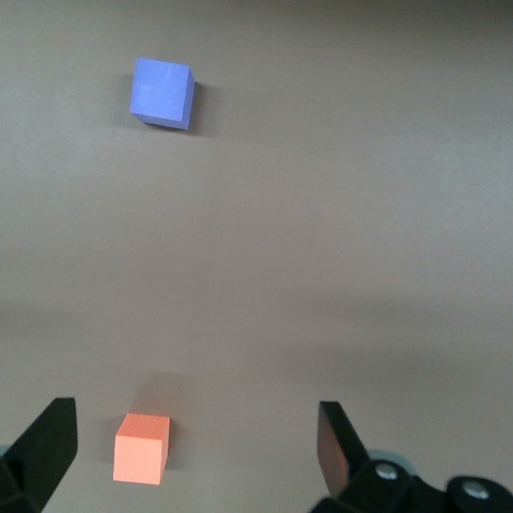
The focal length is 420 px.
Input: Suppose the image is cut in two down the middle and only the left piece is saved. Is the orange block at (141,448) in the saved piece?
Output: yes
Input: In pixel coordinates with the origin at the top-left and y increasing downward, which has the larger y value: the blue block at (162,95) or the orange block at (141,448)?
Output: the orange block
